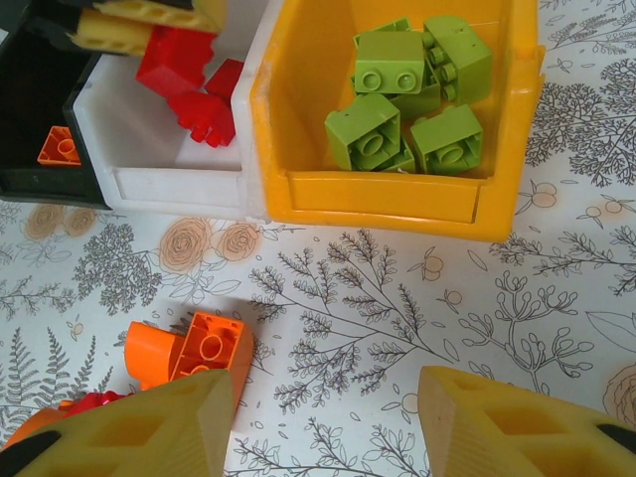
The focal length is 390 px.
**Question:** How far off is the orange-yellow bin @ <383, 206> from the hand's fingertips? Give it in meters. Just the number.
**Answer:** 0.108

